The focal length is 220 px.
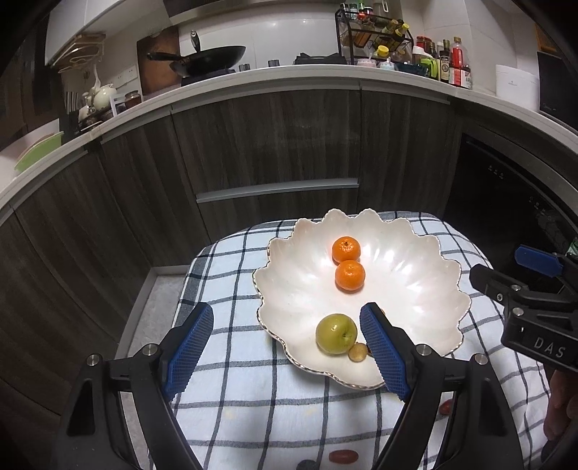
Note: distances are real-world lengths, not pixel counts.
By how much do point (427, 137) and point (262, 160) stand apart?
575 mm

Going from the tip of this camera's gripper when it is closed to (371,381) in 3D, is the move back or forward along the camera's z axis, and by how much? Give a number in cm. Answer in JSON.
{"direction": "forward", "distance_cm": 4.3}

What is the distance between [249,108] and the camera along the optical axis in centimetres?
55.3

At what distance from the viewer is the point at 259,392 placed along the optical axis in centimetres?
21.5

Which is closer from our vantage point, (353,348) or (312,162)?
(353,348)

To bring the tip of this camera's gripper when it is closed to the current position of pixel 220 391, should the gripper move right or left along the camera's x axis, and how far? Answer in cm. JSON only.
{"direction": "left", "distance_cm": 7.8}

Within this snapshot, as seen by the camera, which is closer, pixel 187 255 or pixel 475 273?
pixel 475 273

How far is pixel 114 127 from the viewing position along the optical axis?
1.698ft

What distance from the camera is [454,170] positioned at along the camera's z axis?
623mm

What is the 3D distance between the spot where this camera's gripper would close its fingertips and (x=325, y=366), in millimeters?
132

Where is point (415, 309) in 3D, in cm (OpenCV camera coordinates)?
(18.3, 9.0, 26.8)

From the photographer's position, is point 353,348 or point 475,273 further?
point 353,348

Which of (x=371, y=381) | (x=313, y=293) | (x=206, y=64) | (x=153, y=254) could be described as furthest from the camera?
(x=153, y=254)

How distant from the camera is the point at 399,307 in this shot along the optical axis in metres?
0.278

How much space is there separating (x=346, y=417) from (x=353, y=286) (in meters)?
0.173

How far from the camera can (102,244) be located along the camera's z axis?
0.629m

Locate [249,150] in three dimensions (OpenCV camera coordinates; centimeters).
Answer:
(-11.5, -29.4, 64.2)

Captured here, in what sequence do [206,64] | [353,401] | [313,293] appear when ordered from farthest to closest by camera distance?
1. [206,64]
2. [313,293]
3. [353,401]

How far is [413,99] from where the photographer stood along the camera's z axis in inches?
20.07

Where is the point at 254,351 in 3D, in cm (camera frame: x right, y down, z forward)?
(-3.9, 13.2, 25.7)

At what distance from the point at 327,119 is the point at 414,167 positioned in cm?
36.5

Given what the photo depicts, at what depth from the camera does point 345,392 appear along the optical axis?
20.7 centimetres

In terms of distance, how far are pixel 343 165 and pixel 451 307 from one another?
571 millimetres

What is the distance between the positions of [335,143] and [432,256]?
0.485 meters

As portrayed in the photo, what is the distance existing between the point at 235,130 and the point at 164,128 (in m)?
0.239

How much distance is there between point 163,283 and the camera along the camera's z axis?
0.995 meters

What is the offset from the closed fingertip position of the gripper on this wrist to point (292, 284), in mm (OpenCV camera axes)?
(9, 21, 184)
